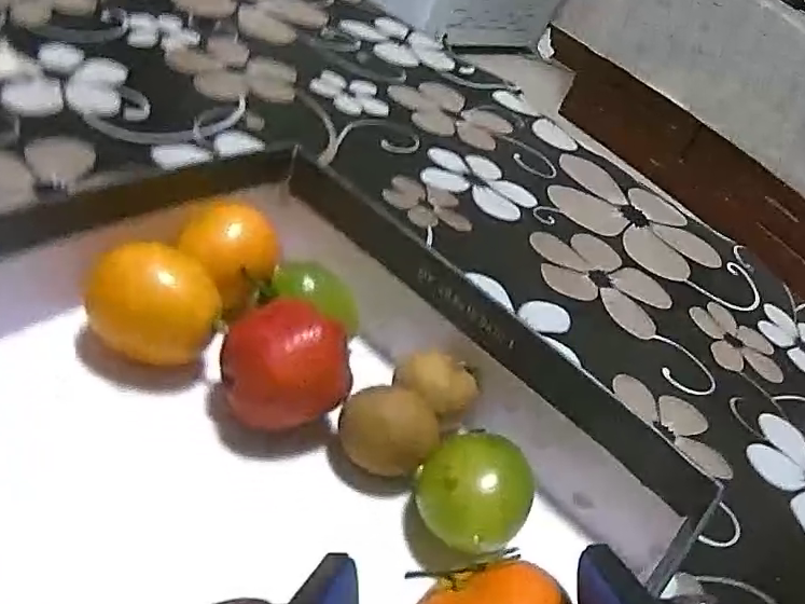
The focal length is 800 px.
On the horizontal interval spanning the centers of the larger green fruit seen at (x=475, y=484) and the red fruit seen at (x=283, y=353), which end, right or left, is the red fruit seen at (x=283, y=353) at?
Left.
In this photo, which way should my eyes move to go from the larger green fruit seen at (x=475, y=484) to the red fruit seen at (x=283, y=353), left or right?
Left.
